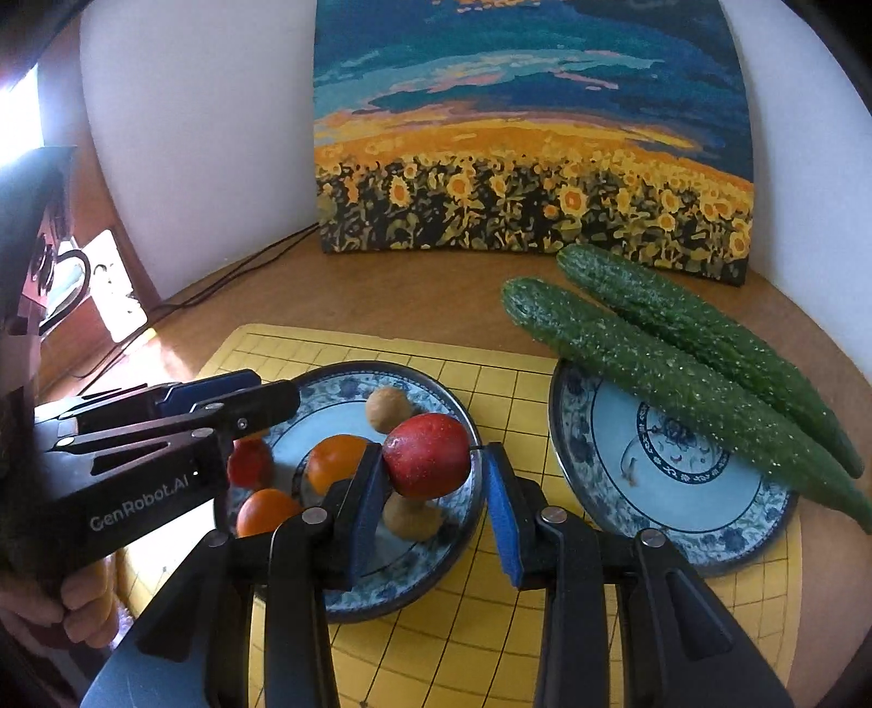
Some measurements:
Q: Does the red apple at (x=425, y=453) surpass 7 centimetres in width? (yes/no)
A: no
